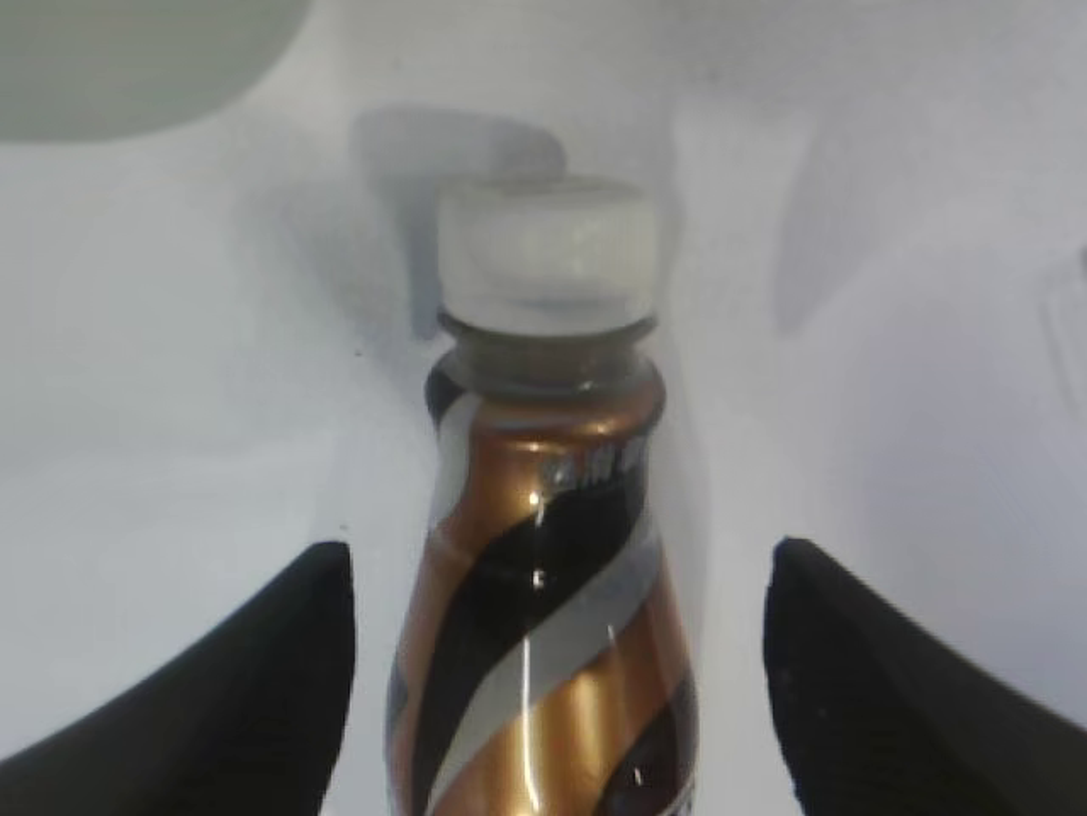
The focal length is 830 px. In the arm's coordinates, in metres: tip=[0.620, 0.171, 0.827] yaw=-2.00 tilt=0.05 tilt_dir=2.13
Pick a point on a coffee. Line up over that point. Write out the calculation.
Coffee: at (544, 645)
Where the gripper would land: (560, 600)
Error right in the picture ≈ -0.002 m
Error up in the picture ≈ -0.005 m
Picture right, in the arm's axes = (cos(yaw), sin(yaw)) = (cos(-2.00), sin(-2.00)) = (-0.416, -0.909)
Picture up, in the arm's axes = (-sin(yaw), cos(yaw)) = (0.909, -0.416)
Move = error right * picture right + error up * picture up = -0.002 * (-0.416, -0.909) + (-0.005) * (0.909, -0.416) = (-0.004, 0.004) m
Goal = tip + move = (0.620, 0.171) + (-0.004, 0.004) = (0.616, 0.175) m
Distance to move = sqrt((-0.004)^2 + 0.004^2) = 0.006 m
Already lined up (within 0.02 m)? 0.006 < 0.02, so yes
